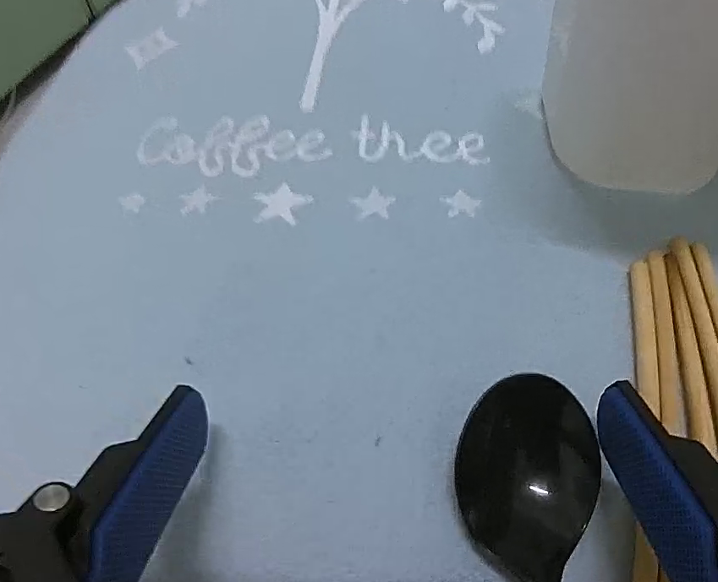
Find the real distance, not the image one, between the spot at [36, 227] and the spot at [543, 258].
around 18.1 centimetres

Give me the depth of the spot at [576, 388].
around 12.6 centimetres

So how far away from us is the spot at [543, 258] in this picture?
around 14.6 centimetres

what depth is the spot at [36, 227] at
around 17.1 centimetres

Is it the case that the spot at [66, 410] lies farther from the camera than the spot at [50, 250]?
no

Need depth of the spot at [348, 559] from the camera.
around 11.0 centimetres

